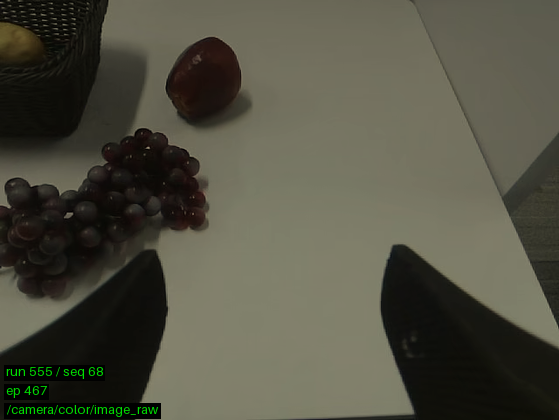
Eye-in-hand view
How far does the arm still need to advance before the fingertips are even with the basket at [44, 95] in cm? about 30.5 centimeters
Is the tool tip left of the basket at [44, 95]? nope
